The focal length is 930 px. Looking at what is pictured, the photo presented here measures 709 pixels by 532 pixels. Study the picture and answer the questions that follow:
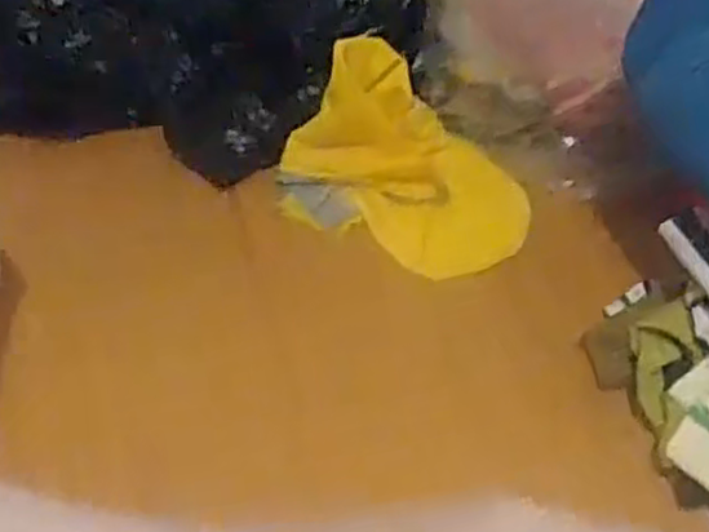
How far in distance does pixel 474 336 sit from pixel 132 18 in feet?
1.155

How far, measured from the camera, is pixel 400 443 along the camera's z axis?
0.531 meters

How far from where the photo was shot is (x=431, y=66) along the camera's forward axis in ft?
2.195

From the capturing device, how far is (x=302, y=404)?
1.801 feet

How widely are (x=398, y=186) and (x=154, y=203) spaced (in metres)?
0.172

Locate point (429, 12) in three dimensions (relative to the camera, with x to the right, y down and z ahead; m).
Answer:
(0.053, -0.181, 0.660)

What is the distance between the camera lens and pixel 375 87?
628mm

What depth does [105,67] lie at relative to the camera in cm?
71.0

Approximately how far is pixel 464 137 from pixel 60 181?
0.952 ft

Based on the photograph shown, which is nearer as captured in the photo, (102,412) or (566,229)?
(102,412)

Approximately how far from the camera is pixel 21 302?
59.0 centimetres

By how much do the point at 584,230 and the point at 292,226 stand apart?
0.195m

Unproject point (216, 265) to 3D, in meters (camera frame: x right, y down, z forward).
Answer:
(-0.091, 0.000, 0.619)

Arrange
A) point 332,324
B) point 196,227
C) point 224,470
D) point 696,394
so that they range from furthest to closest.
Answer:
point 196,227 > point 332,324 > point 224,470 > point 696,394

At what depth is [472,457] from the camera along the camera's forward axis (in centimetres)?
51.8

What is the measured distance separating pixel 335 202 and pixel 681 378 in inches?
10.27

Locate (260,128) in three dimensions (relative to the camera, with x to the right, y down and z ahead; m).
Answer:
(-0.067, -0.098, 0.665)

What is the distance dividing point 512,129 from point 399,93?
8.7 cm

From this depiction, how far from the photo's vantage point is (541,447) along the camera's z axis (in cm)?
51.5

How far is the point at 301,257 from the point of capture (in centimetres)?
61.3

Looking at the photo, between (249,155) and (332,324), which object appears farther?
(249,155)

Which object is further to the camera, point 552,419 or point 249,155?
point 249,155

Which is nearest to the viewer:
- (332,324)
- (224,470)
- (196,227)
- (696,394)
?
(696,394)
